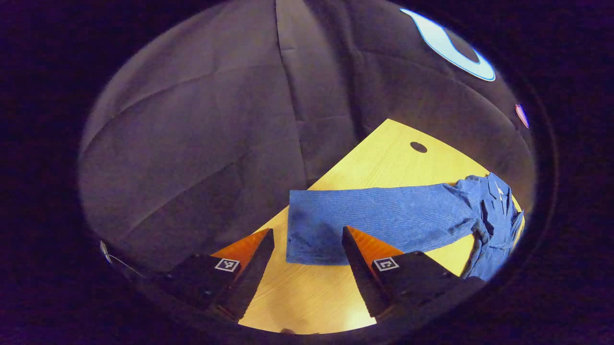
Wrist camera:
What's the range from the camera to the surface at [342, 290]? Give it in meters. Roughly 0.132m from the viewpoint.
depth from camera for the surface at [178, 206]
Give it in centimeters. Depth: 35.8cm.
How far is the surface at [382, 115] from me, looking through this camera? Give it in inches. Roughly 18.9in from the viewpoint.
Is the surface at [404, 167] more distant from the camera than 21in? No.
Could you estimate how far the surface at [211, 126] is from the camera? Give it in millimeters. Around 362mm.
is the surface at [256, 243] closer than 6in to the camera Yes.
